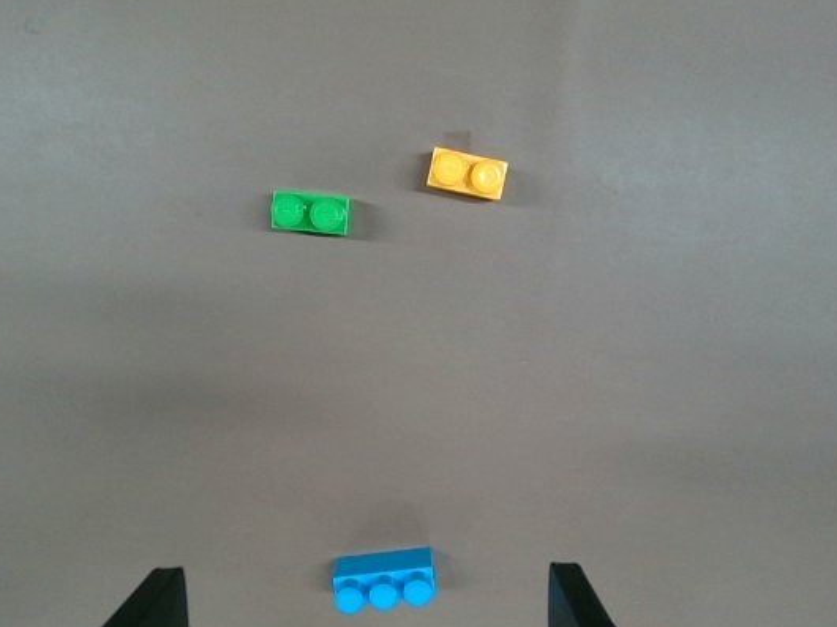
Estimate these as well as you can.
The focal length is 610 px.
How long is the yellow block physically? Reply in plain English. Somewhere around 62 millimeters.
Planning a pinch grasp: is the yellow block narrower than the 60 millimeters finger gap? Yes.
